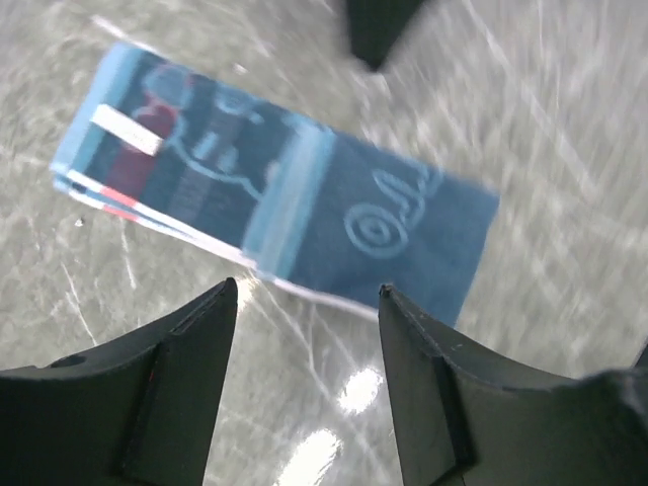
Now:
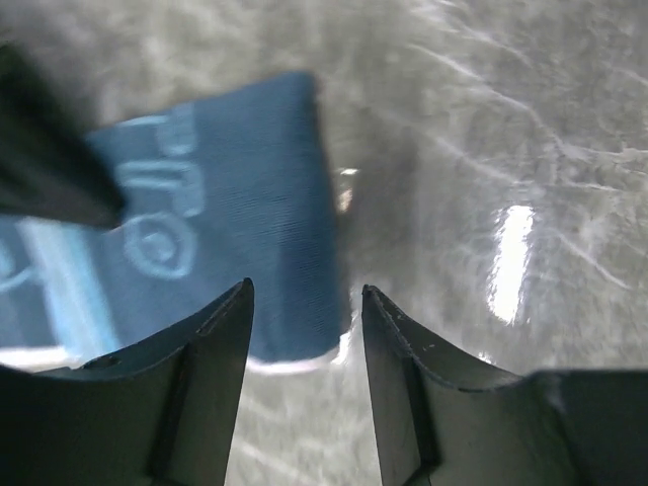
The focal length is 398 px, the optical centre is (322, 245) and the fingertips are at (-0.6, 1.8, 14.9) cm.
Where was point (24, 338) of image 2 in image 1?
[213, 226]
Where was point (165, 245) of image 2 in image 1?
[379, 233]
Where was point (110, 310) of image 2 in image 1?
[301, 245]
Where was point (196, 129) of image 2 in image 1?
[439, 187]
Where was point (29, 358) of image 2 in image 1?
[210, 245]
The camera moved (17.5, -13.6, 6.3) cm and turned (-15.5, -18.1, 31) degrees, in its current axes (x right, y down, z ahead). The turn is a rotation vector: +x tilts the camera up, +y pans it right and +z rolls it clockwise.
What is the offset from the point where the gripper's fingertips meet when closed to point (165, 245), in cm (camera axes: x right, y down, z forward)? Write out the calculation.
Same point in image 1: (379, 233)
Lens distortion: small
With the camera's turn undone = (379, 233) rotated by (15.5, 18.1, -31) degrees = (471, 49)
Shift in x = 471 - 165 = 306 px
Pixels from centre = 471 - 322 = 149 px
Depth = (focal length * move right - pixels from centre * move ahead) / shift = (398 * 17.5 - 149 * 6.3) / 306 = (6965 - 938.7) / 306 = 6026.3 / 306 = 19.7 cm
Right of the camera = (x - centre x) * depth / focal length = (165 - 322) * 19.7 / 398 = -7.8 cm
Down from the camera = (y - centre y) * depth / focal length = (245 - 245) * 19.7 / 398 = 0.0 cm
Offset = (right, down, depth) - fingertips = (-7.8, 0.0, 19.7) - (-0.6, 1.8, 14.9) = (-7.2, -1.8, 4.8) cm
If I closed now, would that point be between the fingertips? no
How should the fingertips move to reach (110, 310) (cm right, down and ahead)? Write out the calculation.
Same point in image 1: (301, 245)
Lens distortion: small
With the camera's turn undone = (301, 245) rotated by (15.5, 18.1, -31) degrees = (398, 114)
Shift in x = 398 - 110 = 288 px
Pixels from centre = 398 - 322 = 76 px
Depth = (focal length * move right - pixels from centre * move ahead) / shift = (398 * 17.5 - 76 * 6.3) / 288 = (6965 - 478.8) / 288 = 6486.2 / 288 = 22.5 cm
Right of the camera = (x - centre x) * depth / focal length = (110 - 322) * 22.5 / 398 = -12.0 cm
Down from the camera = (y - centre y) * depth / focal length = (310 - 245) * 22.5 / 398 = 3.7 cm
Offset = (right, down, depth) - fingertips = (-12.0, 3.7, 22.5) - (-0.6, 1.8, 14.9) = (-11.4, 1.9, 7.6) cm
If I closed now, would that point be between the fingertips? no
